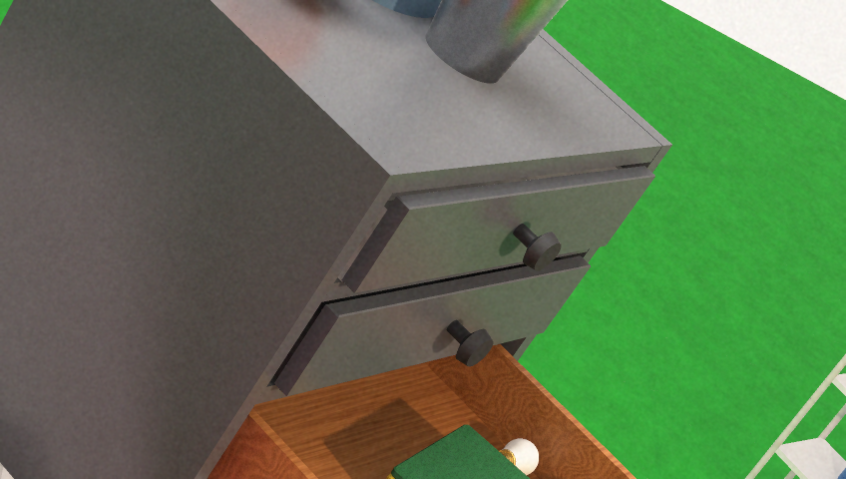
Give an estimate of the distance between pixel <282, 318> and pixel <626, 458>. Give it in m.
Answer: 2.62 m
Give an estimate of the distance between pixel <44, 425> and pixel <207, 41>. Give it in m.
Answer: 0.29 m
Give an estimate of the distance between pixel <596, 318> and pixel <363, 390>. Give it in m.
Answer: 2.74 m
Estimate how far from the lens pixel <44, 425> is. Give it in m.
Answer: 1.34 m
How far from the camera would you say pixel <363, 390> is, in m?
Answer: 1.48 m
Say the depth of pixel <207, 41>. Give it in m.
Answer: 1.23 m
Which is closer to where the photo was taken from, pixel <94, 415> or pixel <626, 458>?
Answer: pixel <94, 415>
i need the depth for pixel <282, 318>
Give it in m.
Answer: 1.22 m
